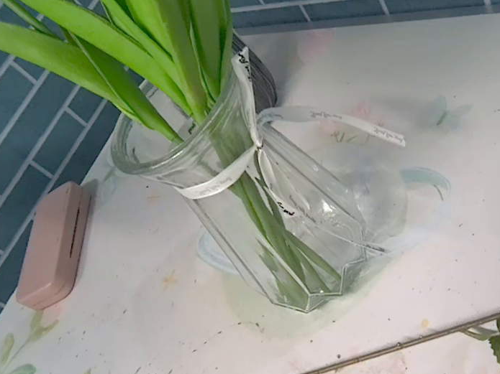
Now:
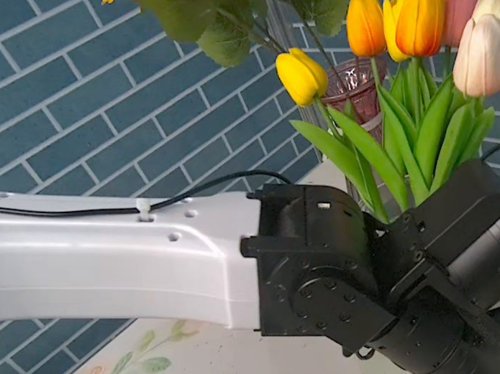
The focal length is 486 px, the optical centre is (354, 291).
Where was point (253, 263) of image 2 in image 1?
moved
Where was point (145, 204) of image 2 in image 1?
moved
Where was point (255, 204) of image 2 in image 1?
moved
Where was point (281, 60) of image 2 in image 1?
out of view
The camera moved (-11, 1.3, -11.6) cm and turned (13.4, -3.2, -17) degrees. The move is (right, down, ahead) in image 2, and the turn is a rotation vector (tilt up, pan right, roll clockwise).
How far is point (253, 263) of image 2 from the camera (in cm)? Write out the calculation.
Match in image 1: it moved, so can't triangulate
Depth: about 23.6 cm
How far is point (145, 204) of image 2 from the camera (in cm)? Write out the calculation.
Match in image 1: it moved, so can't triangulate
Depth: about 24.5 cm
